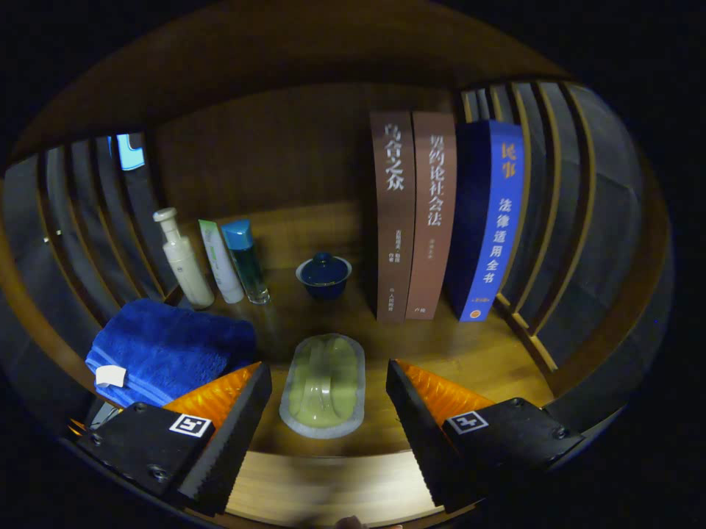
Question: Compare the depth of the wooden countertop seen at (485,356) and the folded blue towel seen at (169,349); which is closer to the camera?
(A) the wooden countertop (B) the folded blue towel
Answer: (B)

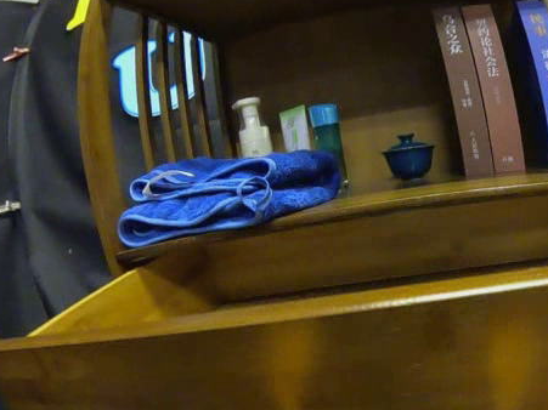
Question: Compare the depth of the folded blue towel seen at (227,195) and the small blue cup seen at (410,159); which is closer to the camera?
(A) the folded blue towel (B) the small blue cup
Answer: (A)

